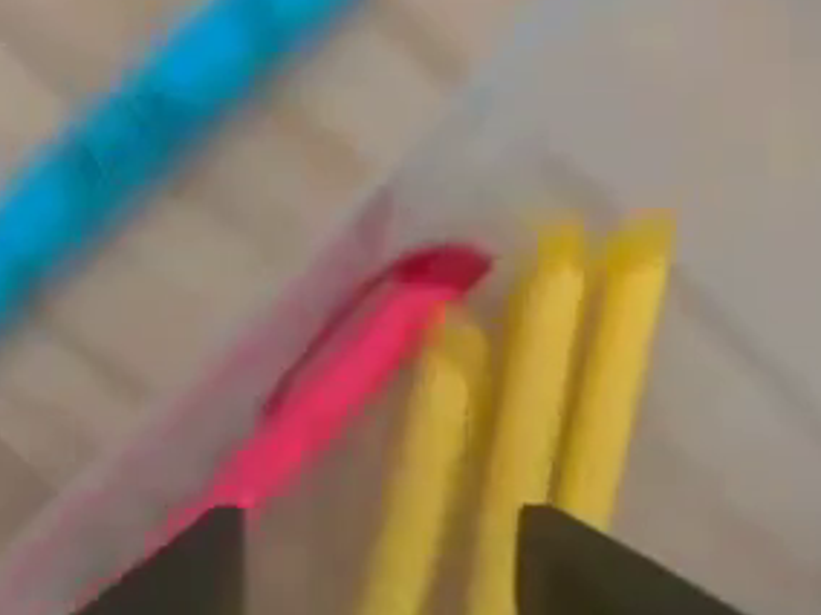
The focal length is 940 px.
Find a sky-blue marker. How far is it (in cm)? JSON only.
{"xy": [140, 125], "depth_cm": 18.5}
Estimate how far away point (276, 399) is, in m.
0.19
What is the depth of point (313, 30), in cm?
19.7
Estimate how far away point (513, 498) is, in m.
0.18
